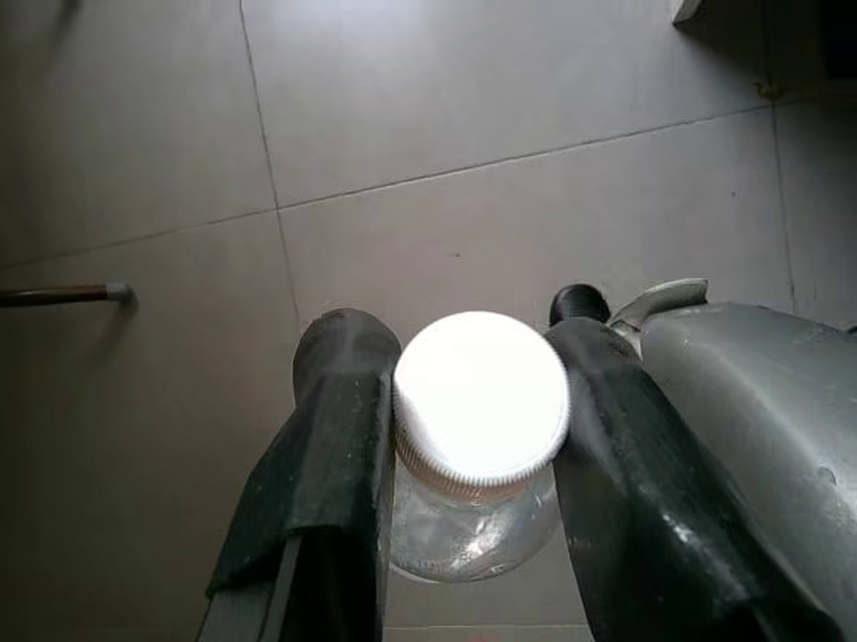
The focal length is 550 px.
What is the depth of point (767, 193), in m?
0.602
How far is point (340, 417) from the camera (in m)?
0.066
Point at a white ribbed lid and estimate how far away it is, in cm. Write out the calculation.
Position in the image: (480, 384)
Endpoints: (481, 312), (481, 487)
Apparent size = 487 - 312 = 175 px
Actual size ≈ 2.8 cm
Distance = focal length × actual size / apparent size = 550 × 2.8 / 175 = 8.8 cm
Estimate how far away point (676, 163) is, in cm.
61.5
